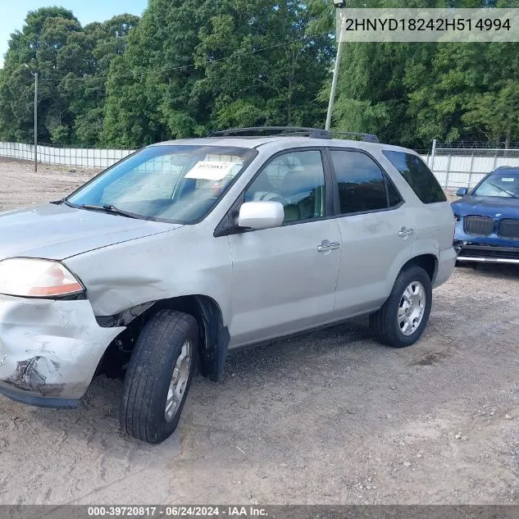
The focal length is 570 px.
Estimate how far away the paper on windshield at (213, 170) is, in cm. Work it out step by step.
Endpoints: (184, 177), (236, 164)
Real size: about 38.1 cm
Size in pixels = sqrt((236 - 184)^2 + (177 - 164)^2) = 54 px
Distance = focal length * real size / size in pixels = 570 * 38.1 / 54 = 402.2 cm
